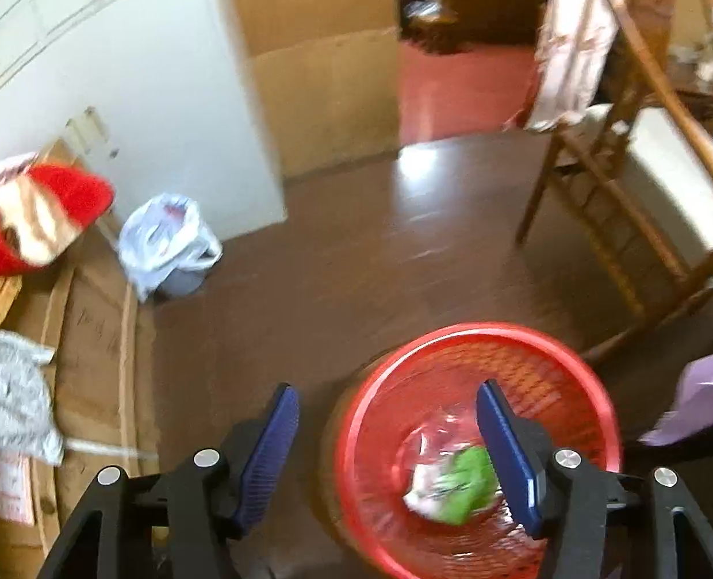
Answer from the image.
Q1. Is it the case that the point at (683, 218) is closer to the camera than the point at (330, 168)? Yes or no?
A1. Yes.

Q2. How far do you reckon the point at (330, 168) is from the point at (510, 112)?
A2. ~1114 mm.

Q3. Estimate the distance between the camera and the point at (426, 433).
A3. ~356 mm.

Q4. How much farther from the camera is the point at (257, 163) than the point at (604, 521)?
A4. ~870 mm.

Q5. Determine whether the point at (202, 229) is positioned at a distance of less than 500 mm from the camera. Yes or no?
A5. No.

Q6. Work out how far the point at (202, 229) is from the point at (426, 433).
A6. ~809 mm.

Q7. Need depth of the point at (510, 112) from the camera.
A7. ~1636 mm.

